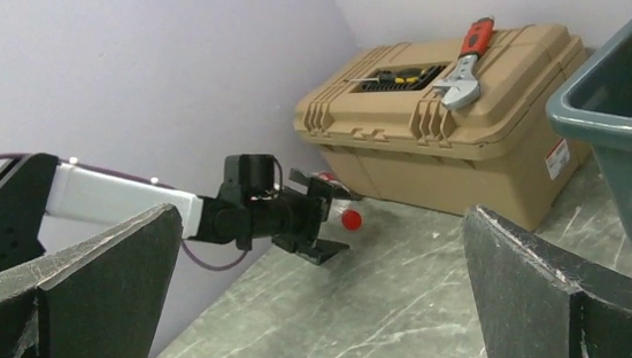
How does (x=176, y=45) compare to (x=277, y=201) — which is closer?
(x=277, y=201)

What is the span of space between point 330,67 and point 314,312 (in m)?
0.515

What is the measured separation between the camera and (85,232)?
82.5cm

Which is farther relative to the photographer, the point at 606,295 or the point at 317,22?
the point at 317,22

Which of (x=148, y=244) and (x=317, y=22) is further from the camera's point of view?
(x=317, y=22)

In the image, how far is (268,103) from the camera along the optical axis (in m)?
0.973

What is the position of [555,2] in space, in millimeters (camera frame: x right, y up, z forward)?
(340, 250, 676)

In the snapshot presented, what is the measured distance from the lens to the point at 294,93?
1.002m

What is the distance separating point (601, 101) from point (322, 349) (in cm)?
53.4

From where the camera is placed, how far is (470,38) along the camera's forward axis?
681 mm

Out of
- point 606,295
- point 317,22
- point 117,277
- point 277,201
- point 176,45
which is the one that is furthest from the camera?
point 317,22

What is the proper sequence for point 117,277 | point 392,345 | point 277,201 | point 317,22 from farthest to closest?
point 317,22 → point 277,201 → point 392,345 → point 117,277

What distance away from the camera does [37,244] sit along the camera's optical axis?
0.500 m

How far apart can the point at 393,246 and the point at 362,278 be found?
72 mm

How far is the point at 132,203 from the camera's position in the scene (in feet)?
1.893

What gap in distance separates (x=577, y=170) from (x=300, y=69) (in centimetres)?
54.9

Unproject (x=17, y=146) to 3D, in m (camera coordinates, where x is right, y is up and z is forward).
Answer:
(-0.447, 0.050, 0.765)

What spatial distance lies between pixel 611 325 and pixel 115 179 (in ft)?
1.838

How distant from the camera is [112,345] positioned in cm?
11.2

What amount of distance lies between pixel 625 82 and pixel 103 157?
2.506ft

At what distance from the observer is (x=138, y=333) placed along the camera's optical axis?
4.95 inches

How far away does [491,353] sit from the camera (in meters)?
0.124

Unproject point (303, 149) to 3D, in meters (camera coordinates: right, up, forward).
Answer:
(-0.024, 0.061, 1.029)
